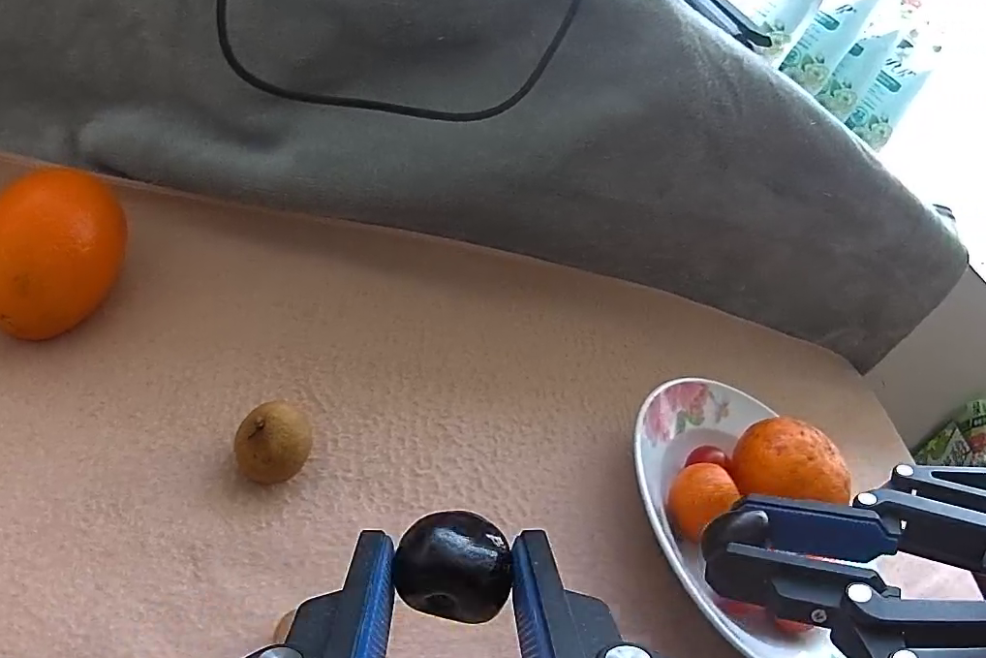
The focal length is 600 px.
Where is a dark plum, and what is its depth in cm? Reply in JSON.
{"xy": [453, 568], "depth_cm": 11.1}
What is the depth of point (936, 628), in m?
0.106
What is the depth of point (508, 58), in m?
0.254
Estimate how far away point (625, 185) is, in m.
0.304
